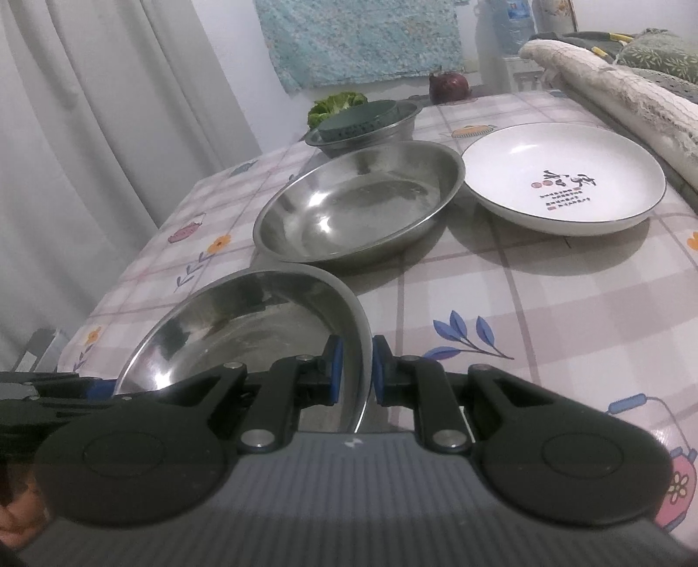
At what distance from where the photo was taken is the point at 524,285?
182 millimetres

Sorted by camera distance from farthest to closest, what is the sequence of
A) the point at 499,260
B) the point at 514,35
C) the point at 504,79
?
the point at 504,79
the point at 514,35
the point at 499,260

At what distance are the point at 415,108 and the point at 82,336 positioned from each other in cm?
55.8

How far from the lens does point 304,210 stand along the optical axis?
0.337 metres

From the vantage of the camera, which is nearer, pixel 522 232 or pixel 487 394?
pixel 487 394

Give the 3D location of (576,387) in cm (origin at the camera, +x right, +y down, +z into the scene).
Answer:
(10.8, 5.9, 12.4)

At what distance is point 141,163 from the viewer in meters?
1.236

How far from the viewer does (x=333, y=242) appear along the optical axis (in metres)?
0.289

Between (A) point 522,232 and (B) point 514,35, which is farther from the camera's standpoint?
(B) point 514,35

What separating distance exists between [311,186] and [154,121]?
1508 millimetres

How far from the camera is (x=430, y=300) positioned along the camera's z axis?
0.202m

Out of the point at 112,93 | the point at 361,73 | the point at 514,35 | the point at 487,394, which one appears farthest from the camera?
the point at 361,73

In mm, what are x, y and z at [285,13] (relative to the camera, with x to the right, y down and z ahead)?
(-441, -1645, 1615)

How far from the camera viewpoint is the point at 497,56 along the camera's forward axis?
1.514m

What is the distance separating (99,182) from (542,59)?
158.7 centimetres

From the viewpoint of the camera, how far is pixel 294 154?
56.1cm

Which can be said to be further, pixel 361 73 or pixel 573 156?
pixel 361 73

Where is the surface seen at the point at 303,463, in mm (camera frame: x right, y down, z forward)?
(-9, 35, 49)

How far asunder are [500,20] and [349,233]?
6.157 ft

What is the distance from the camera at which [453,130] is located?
0.411 meters

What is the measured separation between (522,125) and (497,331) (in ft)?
0.765

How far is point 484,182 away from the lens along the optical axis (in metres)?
0.247

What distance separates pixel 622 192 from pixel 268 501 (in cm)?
30.3
